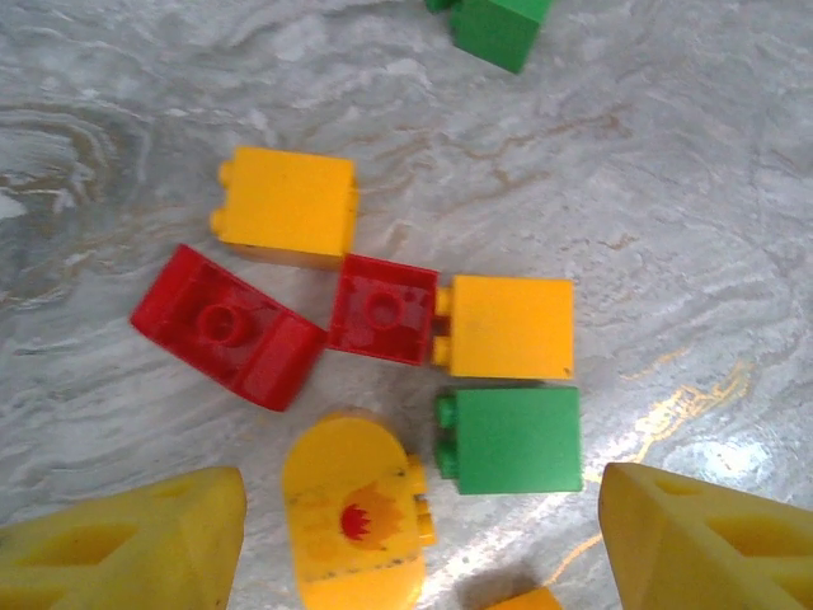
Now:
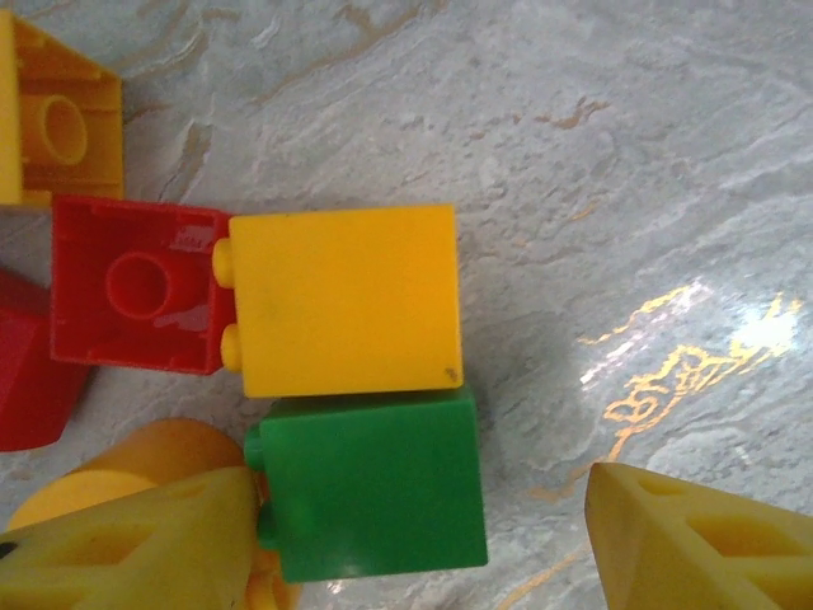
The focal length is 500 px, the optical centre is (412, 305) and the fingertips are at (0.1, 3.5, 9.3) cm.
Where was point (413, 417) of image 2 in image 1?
[545, 393]
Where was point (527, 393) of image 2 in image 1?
[588, 408]
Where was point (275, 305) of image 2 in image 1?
[475, 325]
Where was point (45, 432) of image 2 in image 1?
[283, 402]
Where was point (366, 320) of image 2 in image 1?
[523, 338]
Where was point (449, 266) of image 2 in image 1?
[568, 313]
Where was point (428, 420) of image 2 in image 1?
[553, 396]
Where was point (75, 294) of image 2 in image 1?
[344, 310]
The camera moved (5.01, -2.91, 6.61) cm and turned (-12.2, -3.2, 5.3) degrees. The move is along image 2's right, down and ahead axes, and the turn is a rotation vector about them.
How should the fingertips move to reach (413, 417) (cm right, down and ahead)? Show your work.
In image 1: (545, 393)
Lens distortion: small
Without the rotation = (545, 393) rotated by (12.2, 3.2, -5.3) degrees = (576, 272)
Disparity in x = 576 - 413 = 163 px
Pixels from centre = 576 - 412 = 164 px
Depth = (focal length × move right - pixels from centre × move ahead) / disparity = (500 × 5.01 - 164 × 6.61) / 163 = (2505 - 1084.04) / 163 = 1420.96 / 163 = 8.7 cm
Right of the camera = (x - centre x) × depth / focal length = (413 - 412) × 8.7 / 500 = 0.0 cm
Down from the camera = (y - centre y) × depth / focal length = (417 - 305) × 8.7 / 500 = 1.9 cm
From the fingertips = (right, down, depth) - fingertips = (0.0, 1.9, 8.7) - (0.1, 3.5, 9.3) = (-0.1, -1.6, -0.6) cm
Is that point where the fingertips would close? maybe
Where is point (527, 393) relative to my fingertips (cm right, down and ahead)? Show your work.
In image 1: (588, 408)
Lens distortion: small
Without the rotation = (588, 408) rotated by (12.2, 3.2, -5.3) degrees = (621, 283)
Disparity in y = 283 - 393 = -110 px
Pixels from centre = 283 - 305 = -22 px
Depth = (focal length × move down - pixels from centre × move ahead) / disparity = (500 × (-2.91) - (-22) × 6.61) / (-110) = (-1455 - (-145.42)) / (-110) = -1309.58 / (-110) = 11.9 cm
Right of the camera = (x - centre x) × depth / focal length = (527 - 412) × 11.9 / 500 = 2.7 cm
Down from the camera = (y - centre y) × depth / focal length = (393 - 305) × 11.9 / 500 = 2.1 cm
From the fingertips = (right, down, depth) - fingertips = (2.7, 2.1, 11.9) - (0.1, 3.5, 9.3) = (2.6, -1.4, 2.6) cm
Is that point where the fingertips would close? no
